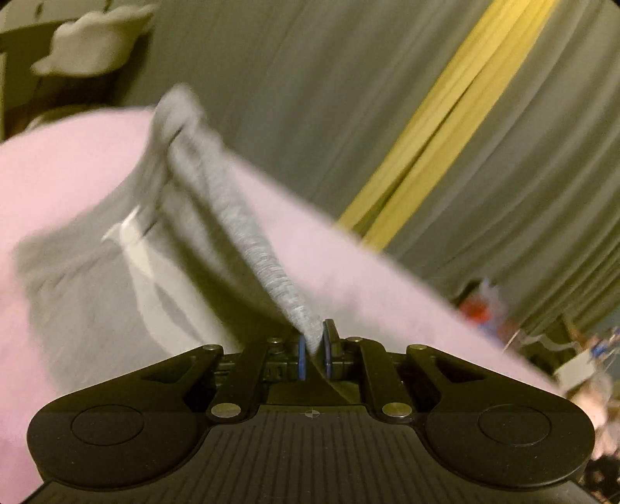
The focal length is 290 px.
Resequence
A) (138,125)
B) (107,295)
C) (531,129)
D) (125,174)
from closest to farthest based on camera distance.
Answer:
(107,295)
(125,174)
(138,125)
(531,129)

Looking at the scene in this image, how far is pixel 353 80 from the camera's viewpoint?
901 mm

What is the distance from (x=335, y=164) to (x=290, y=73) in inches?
16.28

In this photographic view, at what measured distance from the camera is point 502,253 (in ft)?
3.68

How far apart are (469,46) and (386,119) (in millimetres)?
442

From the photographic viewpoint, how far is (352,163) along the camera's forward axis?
3.603 feet

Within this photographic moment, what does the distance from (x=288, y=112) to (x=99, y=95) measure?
1.09 metres

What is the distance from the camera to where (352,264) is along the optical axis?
498 mm

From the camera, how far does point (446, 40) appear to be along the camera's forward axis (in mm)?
712

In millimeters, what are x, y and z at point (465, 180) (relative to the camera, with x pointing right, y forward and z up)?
(587, 975, 290)

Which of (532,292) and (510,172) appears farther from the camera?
(532,292)

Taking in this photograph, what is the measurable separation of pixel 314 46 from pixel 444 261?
1057 millimetres

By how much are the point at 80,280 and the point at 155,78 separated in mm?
1359

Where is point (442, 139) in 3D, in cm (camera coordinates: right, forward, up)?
(47.4, 92.2, 42.7)

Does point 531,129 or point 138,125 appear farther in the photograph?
point 531,129

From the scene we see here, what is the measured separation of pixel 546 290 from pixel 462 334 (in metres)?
1.13

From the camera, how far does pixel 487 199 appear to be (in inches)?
39.75

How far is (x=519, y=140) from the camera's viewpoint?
834 mm

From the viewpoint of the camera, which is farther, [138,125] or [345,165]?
[345,165]

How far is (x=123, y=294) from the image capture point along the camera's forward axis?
0.23m

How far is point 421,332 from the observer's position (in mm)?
450

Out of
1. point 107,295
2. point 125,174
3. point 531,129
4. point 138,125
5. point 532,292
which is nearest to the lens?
point 107,295

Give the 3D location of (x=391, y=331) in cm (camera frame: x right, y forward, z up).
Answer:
(12.1, 41.9, -11.4)
